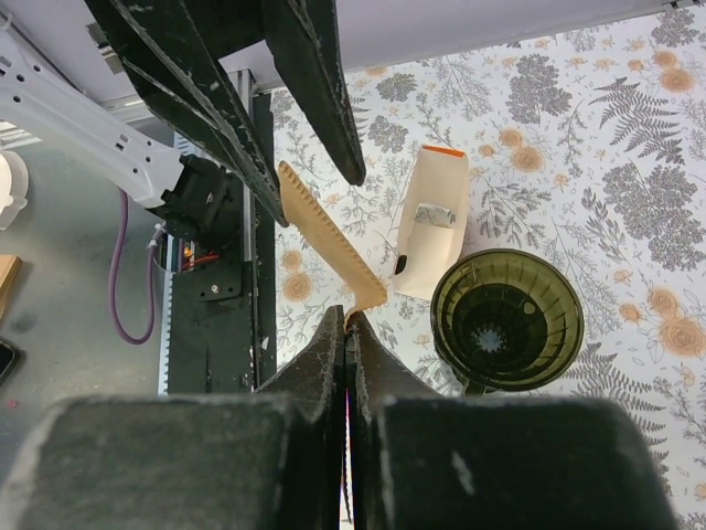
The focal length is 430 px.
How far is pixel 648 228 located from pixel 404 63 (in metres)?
0.425

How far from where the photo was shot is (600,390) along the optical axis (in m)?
0.467

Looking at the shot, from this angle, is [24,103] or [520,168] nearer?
[24,103]

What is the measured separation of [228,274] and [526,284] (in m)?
0.389

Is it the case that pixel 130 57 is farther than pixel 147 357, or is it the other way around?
pixel 147 357

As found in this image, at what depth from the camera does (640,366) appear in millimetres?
469

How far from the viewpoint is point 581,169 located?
22.34 inches

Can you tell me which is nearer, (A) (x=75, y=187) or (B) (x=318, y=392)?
(B) (x=318, y=392)

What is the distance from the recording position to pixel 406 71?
26.81 inches

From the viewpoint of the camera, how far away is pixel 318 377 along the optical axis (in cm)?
8.7

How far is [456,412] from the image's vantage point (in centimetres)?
3.3

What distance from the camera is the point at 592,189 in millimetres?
554

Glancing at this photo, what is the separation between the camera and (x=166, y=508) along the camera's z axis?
0.096ft

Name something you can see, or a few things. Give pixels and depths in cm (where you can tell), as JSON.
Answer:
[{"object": "dripper", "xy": [506, 320], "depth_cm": 37.2}, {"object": "coffee filter", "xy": [332, 252]}]

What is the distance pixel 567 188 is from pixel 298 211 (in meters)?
0.523

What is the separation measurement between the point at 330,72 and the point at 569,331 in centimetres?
25.5

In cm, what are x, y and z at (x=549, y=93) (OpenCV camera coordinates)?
(28.7, -25.0, 62.0)

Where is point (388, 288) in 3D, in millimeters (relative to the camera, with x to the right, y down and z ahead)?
(48, 28, 552)
